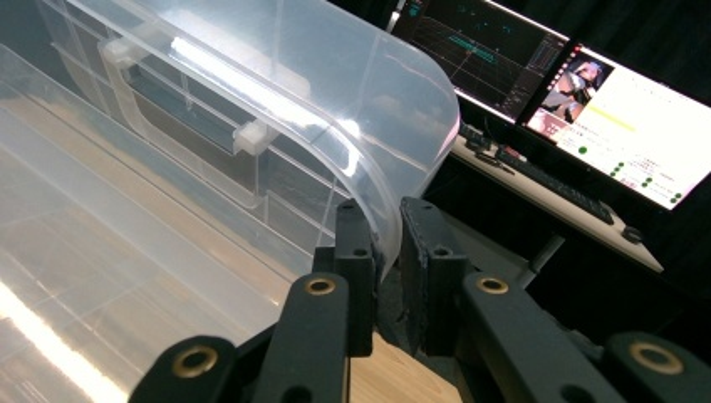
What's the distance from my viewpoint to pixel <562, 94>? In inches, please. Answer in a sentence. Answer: From the lens, pixel <562, 94> is about 53.7 in away.
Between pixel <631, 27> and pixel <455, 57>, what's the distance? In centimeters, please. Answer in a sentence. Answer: The real-world distance between pixel <631, 27> and pixel <455, 57> is approximately 75.8 cm.
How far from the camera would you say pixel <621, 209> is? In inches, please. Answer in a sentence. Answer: From the viewpoint of this photo, pixel <621, 209> is 61.9 in away.
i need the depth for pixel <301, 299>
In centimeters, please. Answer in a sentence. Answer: The camera sees pixel <301, 299> at a depth of 6.6 cm.
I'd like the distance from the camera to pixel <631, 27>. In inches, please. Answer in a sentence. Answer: Pixel <631, 27> is at a depth of 59.2 in.
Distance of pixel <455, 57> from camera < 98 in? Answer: yep
